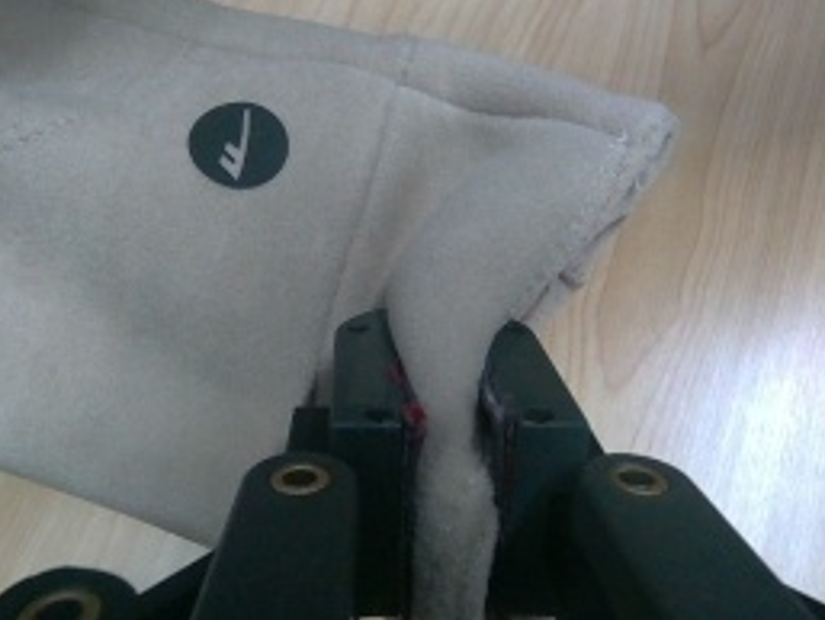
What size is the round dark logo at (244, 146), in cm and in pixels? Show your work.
Actual size: about 2.2 cm
Opposite edges: (191, 146), (287, 146)
Size in pixels = 287 - 191 = 96 px
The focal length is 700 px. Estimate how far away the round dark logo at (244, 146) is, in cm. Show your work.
Distance = focal length * actual size / size in pixels = 700 * 2.2 / 96 = 16.0 cm
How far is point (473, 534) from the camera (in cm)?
8.1
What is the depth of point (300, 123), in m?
0.161
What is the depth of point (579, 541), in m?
0.070
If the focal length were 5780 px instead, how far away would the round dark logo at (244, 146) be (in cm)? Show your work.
Distance = focal length * actual size / size in pixels = 5780 * 2.2 / 96 = 132.5 cm
